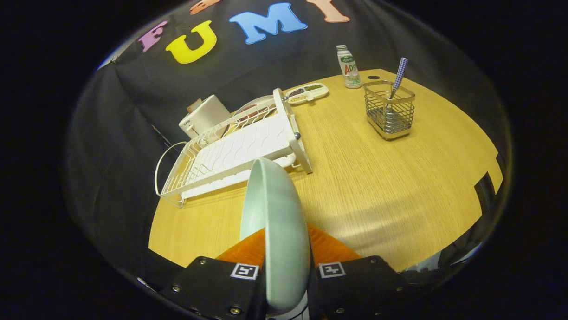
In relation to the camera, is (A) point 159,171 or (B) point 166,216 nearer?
(B) point 166,216

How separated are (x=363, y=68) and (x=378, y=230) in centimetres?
98.0

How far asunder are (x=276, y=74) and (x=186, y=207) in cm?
79.5

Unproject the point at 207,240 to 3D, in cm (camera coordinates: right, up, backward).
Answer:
(-15.8, -18.5, -23.9)

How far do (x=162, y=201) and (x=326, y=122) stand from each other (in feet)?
2.230

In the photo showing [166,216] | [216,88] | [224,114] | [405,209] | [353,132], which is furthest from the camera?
[216,88]

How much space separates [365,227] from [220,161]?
15.59 inches

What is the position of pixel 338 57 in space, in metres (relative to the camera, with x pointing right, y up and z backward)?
(0.175, 0.391, -0.367)

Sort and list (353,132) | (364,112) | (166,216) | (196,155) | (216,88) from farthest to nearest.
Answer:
(216,88) > (196,155) > (166,216) > (364,112) > (353,132)

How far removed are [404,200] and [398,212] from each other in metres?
0.021

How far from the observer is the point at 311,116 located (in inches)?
16.26

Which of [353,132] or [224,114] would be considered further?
[224,114]

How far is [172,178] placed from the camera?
0.369 m

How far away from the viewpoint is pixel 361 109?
343 mm

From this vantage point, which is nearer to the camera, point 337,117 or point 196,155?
point 337,117

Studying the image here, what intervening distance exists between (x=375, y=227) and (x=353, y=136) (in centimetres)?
20.5

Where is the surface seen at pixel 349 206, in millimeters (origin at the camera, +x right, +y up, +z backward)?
(91, -75, -189)

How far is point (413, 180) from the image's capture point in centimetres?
16.5

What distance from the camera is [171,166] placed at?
2.690 feet

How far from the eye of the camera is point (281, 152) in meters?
0.230

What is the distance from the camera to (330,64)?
2.191 ft

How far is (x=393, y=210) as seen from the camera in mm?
153

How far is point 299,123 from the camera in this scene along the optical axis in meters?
0.410
